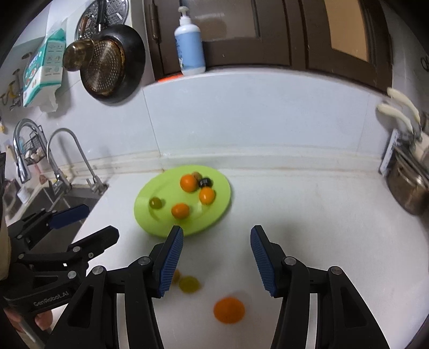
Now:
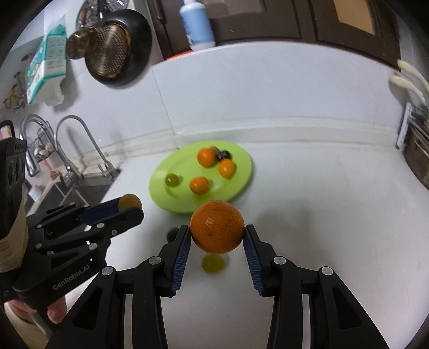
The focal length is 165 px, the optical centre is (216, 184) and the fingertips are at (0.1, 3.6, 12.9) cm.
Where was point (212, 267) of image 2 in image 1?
[189, 288]
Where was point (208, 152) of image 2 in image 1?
[190, 179]
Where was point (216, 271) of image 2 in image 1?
[193, 291]
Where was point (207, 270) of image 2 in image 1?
[185, 290]
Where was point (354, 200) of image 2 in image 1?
[329, 227]
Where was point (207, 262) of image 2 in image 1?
[184, 283]
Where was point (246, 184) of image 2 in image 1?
[224, 211]
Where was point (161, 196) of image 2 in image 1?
[144, 217]
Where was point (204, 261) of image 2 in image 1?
[181, 281]
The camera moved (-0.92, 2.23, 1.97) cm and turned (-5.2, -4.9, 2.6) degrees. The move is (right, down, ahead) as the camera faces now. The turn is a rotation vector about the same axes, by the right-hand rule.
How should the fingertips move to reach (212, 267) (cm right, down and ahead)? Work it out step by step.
Match in image 1: (189, 288)
Lens distortion: too large to triangulate
Depth by eye ≈ 18.9 cm
Right of the camera ≈ -0.5 cm
Down from the camera ≈ 10.4 cm
From the fingertips = (right, down, depth) - fingertips = (-0.5, 10.4, 18.9) - (0.1, 3.6, 12.9) = (-0.6, 6.8, 6.0) cm
Between the fingers? no
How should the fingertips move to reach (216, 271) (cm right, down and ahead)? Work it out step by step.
Match in image 1: (193, 291)
Lens distortion: too large to triangulate
Depth by eye ≈ 18.9 cm
Right of the camera ≈ -0.1 cm
Down from the camera ≈ 10.9 cm
From the fingertips = (right, down, depth) - fingertips = (-0.1, 10.9, 18.9) - (0.1, 3.6, 12.9) = (-0.2, 7.3, 6.0) cm
Between the fingers? no
